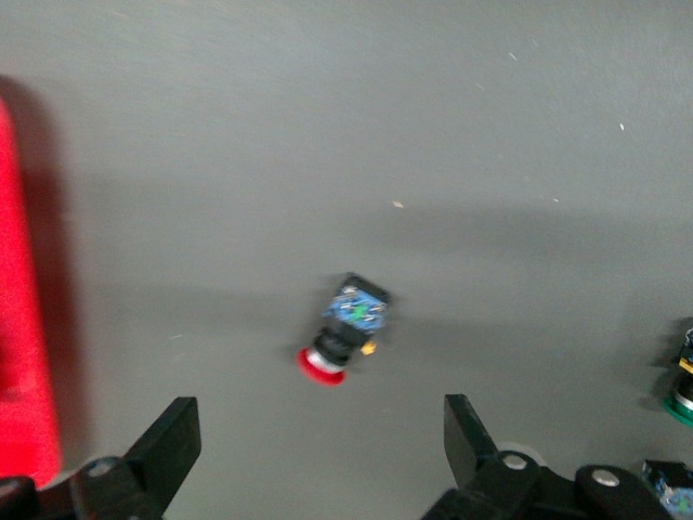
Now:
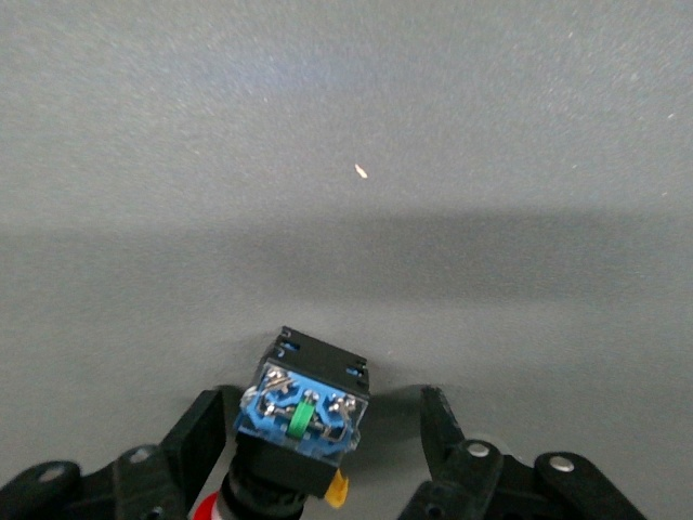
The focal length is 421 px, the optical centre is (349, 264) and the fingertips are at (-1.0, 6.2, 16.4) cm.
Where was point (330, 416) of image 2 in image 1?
[372, 312]
